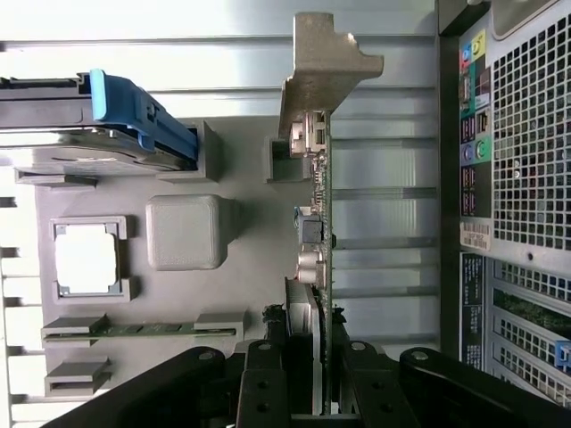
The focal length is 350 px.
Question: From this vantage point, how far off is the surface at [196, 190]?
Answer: 10.6 inches

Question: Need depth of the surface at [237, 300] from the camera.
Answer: 10.8 inches

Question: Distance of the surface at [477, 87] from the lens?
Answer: 9.2 inches

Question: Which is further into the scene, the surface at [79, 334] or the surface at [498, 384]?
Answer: the surface at [79, 334]

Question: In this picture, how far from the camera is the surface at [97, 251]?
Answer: 10.0 inches

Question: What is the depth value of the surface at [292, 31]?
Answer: 10.6 inches

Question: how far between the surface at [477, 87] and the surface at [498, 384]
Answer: 8.3 inches

